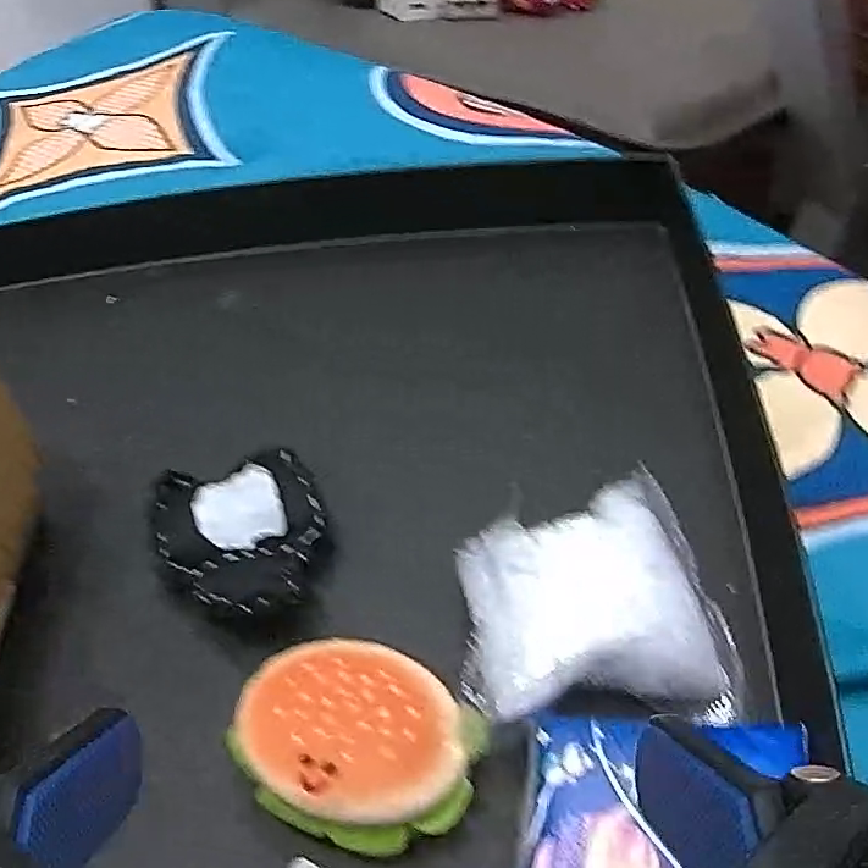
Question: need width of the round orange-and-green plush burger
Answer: approx. 2.3 inches

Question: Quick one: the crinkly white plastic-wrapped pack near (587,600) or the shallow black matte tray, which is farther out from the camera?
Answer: the shallow black matte tray

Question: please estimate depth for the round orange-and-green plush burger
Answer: approx. 7.9 inches

